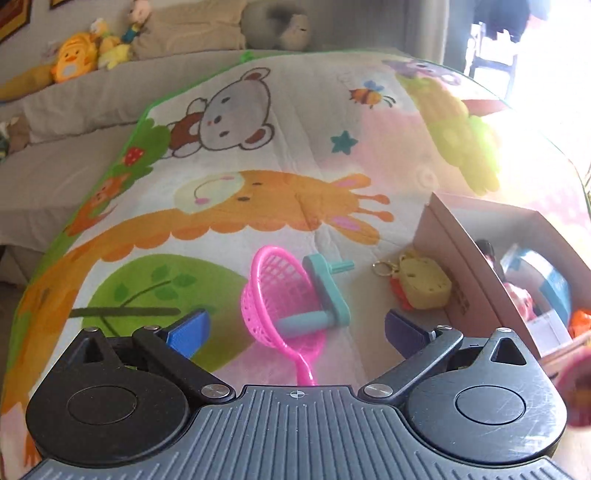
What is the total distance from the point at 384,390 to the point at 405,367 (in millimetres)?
13

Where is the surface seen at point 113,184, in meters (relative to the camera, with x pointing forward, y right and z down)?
(0.496, -0.396, -0.129)

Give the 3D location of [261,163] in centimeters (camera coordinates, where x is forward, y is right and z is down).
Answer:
(46.8, -6.1, -14.1)

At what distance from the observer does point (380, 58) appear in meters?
0.501

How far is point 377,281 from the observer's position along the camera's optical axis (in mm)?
248

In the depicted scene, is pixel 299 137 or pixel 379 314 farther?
pixel 299 137

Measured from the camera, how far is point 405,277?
0.221 metres

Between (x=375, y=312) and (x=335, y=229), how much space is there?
0.114 m

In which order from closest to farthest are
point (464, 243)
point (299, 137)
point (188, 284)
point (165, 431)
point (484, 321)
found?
point (165, 431), point (484, 321), point (464, 243), point (188, 284), point (299, 137)

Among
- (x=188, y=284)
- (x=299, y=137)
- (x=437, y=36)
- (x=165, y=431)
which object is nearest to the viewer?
(x=165, y=431)

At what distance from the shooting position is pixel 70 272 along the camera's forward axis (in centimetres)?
22.8

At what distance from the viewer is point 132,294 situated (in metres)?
0.208

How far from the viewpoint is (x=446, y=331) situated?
0.295ft

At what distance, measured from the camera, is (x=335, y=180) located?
423 mm

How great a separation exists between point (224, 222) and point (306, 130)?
27.0 cm

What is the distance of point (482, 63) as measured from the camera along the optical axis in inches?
80.04

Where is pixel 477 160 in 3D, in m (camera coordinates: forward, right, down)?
(0.390, 0.316, -0.145)

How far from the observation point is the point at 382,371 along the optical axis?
176mm

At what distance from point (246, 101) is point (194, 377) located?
565 mm

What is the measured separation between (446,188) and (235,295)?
36.6 cm

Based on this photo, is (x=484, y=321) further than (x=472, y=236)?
No

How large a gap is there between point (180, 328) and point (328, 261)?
0.180 m
